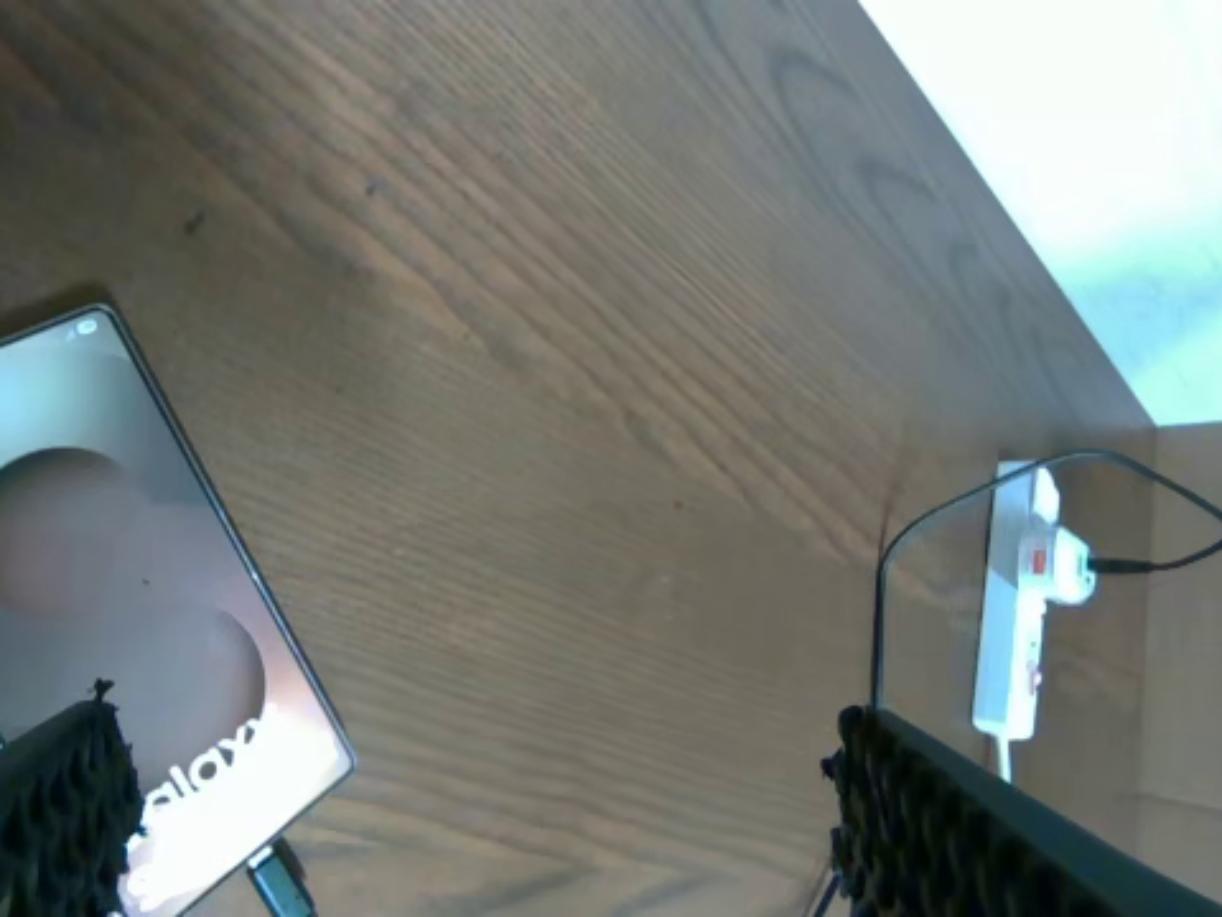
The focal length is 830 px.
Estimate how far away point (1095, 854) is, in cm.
6.2
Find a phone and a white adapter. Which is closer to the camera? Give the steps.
Phone: at (3, 469), depth ≈ 20.6 cm
White adapter: at (1039, 574), depth ≈ 58.3 cm
Depths: 20.6 < 58.3
Answer: phone
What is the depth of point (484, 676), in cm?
31.5
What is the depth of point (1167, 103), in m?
0.549
